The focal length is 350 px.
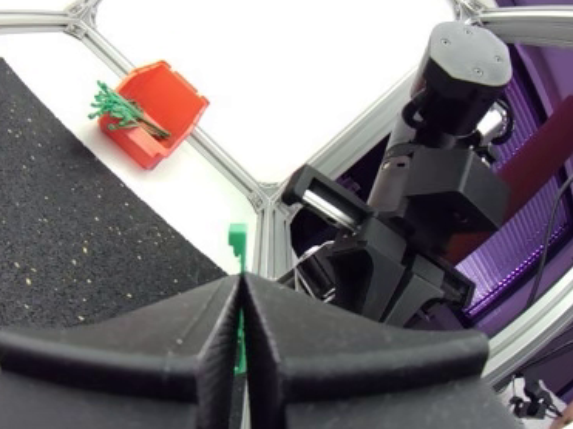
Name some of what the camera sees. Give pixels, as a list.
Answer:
- red box (150, 108)

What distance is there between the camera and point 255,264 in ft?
2.215

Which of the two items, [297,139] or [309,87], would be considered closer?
[309,87]

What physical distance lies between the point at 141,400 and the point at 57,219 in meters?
0.381

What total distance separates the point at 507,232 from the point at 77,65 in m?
3.578

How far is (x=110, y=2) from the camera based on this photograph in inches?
26.35

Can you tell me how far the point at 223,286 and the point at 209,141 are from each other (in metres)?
0.783

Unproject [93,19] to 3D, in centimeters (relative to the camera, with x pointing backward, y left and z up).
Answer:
(-67.4, 47.0, 48.5)

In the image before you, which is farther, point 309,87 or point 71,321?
point 309,87

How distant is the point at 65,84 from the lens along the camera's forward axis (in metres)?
0.516

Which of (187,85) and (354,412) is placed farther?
(187,85)

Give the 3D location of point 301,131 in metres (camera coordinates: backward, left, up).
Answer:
(-0.858, -0.041, 0.205)

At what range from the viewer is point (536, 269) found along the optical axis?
310.5cm

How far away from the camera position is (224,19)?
2.352 ft

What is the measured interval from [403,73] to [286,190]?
73.7 centimetres

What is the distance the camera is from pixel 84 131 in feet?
1.604

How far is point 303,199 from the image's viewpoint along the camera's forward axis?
0.205 metres

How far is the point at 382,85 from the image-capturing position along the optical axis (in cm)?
80.7
